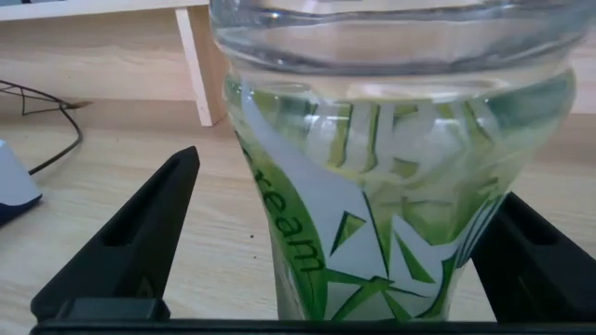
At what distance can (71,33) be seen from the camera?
568 mm

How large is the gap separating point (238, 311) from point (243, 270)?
3.1 cm

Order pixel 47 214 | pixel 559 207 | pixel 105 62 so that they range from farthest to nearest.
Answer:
pixel 105 62 > pixel 47 214 > pixel 559 207

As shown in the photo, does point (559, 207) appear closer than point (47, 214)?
Yes

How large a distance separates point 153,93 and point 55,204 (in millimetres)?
330

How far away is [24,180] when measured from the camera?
0.294 m

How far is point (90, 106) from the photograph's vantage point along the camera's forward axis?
1.924ft

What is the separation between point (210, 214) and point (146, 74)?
1.366ft

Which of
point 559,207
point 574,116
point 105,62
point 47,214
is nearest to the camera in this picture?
point 559,207

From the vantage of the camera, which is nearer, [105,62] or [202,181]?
[202,181]

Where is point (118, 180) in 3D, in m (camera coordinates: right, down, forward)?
(-0.198, 0.014, 0.337)

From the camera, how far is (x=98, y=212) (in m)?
0.290

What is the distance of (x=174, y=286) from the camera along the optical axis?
0.693ft

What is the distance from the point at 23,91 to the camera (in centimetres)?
67.5

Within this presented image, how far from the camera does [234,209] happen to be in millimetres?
277

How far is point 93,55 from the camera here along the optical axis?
582mm

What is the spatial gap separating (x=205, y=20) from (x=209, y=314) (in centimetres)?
36.7

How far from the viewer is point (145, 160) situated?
14.66 inches

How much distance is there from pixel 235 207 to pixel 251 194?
23 millimetres

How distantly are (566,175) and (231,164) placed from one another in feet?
1.092

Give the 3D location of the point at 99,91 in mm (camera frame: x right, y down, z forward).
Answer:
(-407, -160, 624)

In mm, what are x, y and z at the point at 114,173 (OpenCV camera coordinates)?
(-212, 6, 352)
